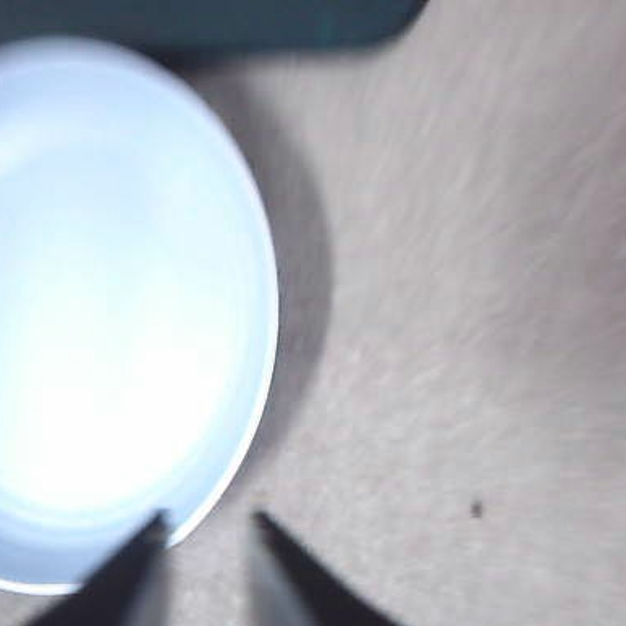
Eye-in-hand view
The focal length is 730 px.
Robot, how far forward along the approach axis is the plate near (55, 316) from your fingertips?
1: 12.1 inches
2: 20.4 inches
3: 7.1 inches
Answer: 3: 7.1 inches
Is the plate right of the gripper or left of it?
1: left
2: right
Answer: 1: left
